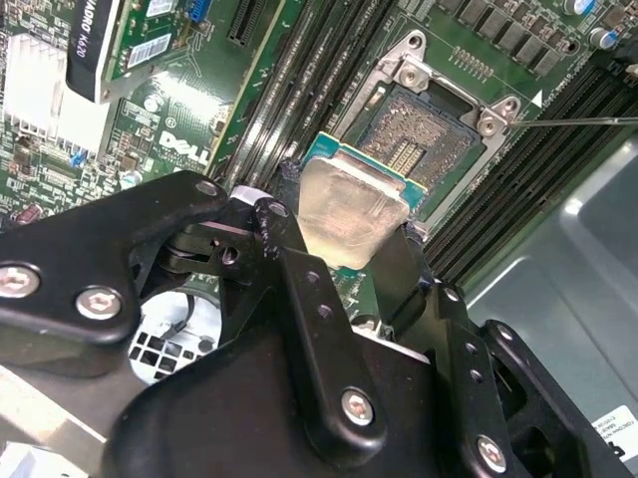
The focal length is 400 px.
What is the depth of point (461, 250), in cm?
23.3
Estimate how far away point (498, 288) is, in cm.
23.5
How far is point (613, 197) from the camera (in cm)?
19.5
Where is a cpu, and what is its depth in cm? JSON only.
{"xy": [350, 204], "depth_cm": 14.4}
